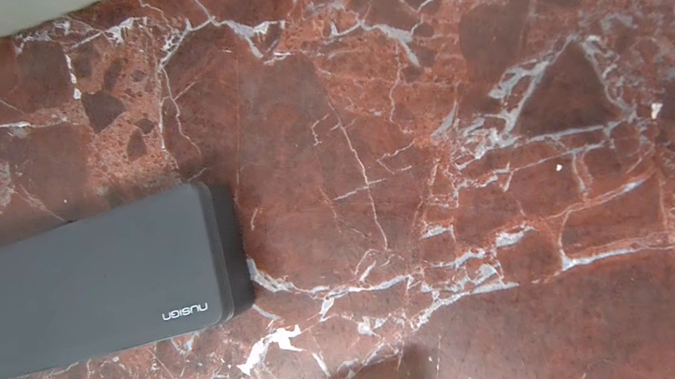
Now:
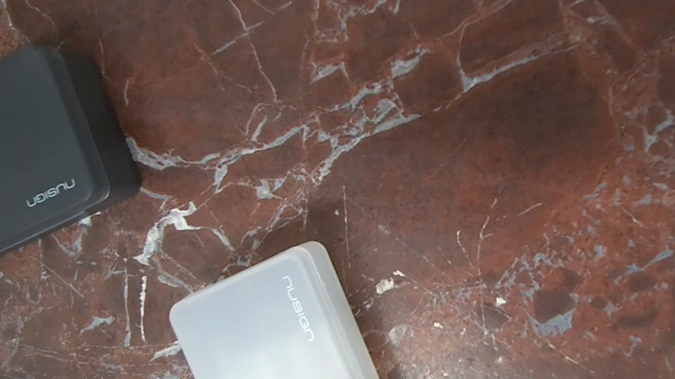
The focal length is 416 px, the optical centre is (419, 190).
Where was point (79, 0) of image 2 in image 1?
[224, 136]
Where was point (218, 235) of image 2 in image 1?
[317, 359]
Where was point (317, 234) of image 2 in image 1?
[409, 375]
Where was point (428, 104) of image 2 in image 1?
[527, 275]
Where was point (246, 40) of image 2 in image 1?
[366, 192]
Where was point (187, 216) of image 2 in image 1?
[291, 337]
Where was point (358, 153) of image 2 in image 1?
[456, 308]
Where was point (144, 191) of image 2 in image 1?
[256, 308]
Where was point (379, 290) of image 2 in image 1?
out of view
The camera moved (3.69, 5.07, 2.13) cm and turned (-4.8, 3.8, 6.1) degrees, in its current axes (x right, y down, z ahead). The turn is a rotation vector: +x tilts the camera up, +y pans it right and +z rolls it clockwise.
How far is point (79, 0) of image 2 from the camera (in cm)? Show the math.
In image 1: (224, 136)
Lens distortion: small, but non-square pixels can throw off triangulation
Depth by eye ≈ 19.9 cm
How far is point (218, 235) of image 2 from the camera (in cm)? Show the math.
In image 1: (317, 359)
Lens distortion: small, but non-square pixels can throw off triangulation
Depth by eye ≈ 20.1 cm
